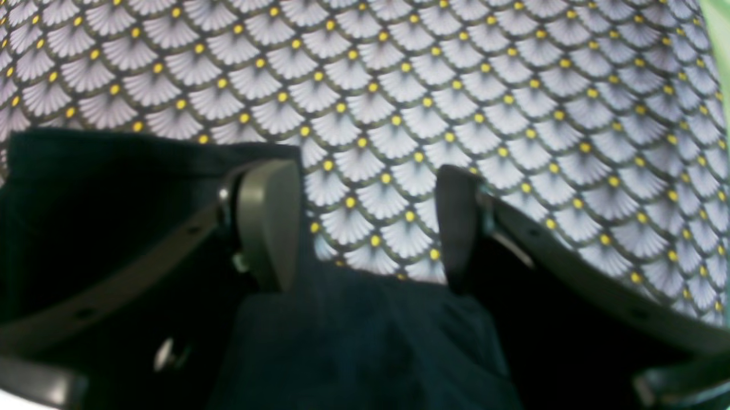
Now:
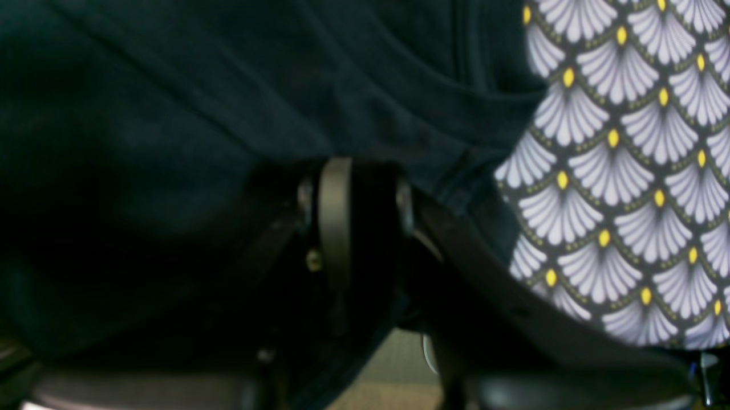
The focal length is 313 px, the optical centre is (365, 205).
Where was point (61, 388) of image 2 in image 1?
on the gripper
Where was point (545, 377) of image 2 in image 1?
on the gripper
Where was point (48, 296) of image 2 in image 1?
out of view
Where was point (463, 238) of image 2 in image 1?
on the gripper
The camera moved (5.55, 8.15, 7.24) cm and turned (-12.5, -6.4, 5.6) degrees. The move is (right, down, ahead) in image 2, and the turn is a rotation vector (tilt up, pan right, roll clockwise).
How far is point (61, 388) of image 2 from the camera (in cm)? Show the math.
In image 1: it moves with the camera, so can't triangulate
Depth ~ 3.8 cm
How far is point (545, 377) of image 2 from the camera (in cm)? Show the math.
In image 1: it moves with the camera, so can't triangulate
Depth ~ 3.9 cm
